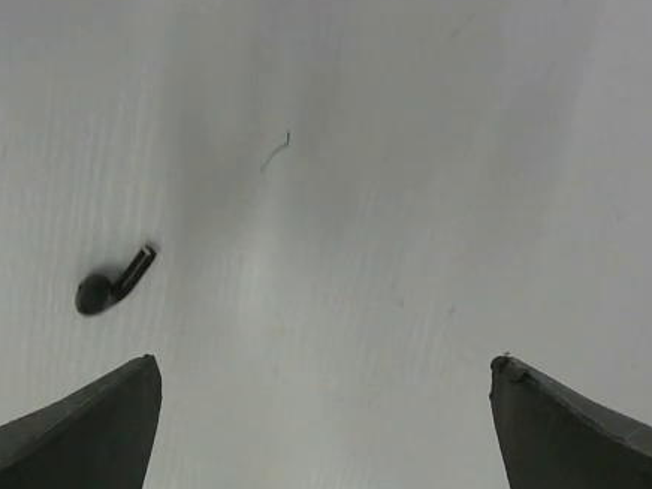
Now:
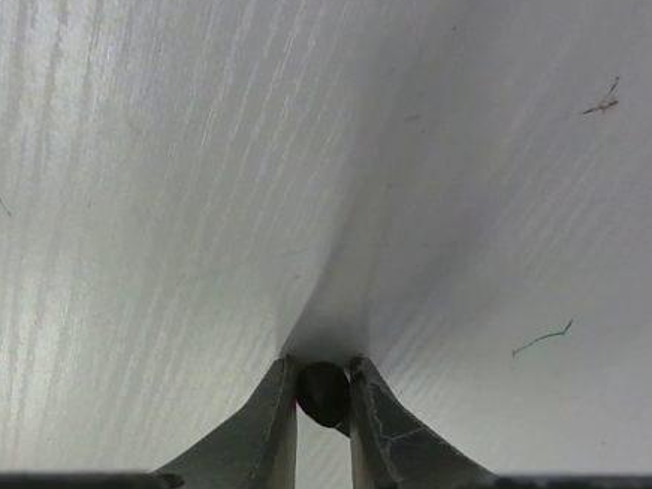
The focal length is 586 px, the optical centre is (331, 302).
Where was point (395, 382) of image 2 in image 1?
[189, 216]
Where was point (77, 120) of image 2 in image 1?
out of view
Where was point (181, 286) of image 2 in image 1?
[6, 158]
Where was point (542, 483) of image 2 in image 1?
on the gripper
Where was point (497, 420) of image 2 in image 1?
[277, 239]
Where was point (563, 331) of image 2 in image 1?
[286, 144]
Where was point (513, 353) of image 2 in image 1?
[262, 171]
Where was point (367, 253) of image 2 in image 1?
[130, 104]
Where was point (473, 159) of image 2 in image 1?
[173, 20]
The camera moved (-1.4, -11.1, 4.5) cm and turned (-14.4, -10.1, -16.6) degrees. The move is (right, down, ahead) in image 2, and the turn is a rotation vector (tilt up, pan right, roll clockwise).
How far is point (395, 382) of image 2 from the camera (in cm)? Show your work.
Match in image 1: (189, 216)
Lens distortion: small
Without the rotation = (189, 216) rotated by (14.4, 10.1, 16.6) degrees = (341, 37)
Shift in y = 37 - 382 = -345 px
Pixels from centre = 37 - 302 = -265 px
Depth = (focal length * move down - pixels from centre * move ahead) / shift = (586 * (-11.1) - (-265) * 4.5) / (-345) = (-6504.6 - (-1192.5)) / (-345) = -5312.1 / (-345) = 15.4 cm
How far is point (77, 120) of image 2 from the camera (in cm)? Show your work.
Match in image 1: out of view, so can't triangulate
Depth by eye ~ 10.8 cm
